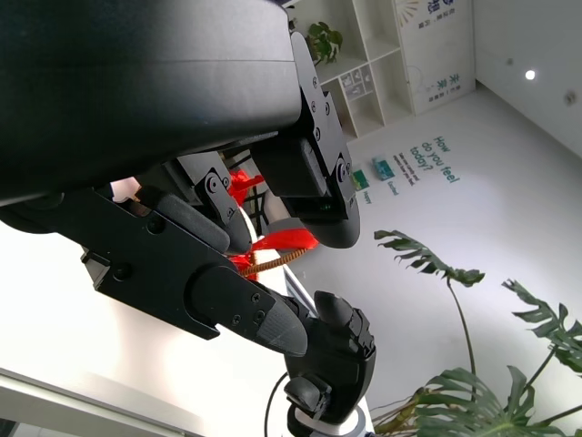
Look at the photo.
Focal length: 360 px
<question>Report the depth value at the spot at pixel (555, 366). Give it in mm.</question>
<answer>2215 mm</answer>
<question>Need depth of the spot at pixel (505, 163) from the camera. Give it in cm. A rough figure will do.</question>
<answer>317 cm</answer>
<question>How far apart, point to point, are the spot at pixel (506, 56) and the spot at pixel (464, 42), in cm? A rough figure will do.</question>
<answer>50 cm</answer>
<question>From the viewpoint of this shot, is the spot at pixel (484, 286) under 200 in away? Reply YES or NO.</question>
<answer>YES</answer>
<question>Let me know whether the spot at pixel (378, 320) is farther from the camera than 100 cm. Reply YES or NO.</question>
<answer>YES</answer>
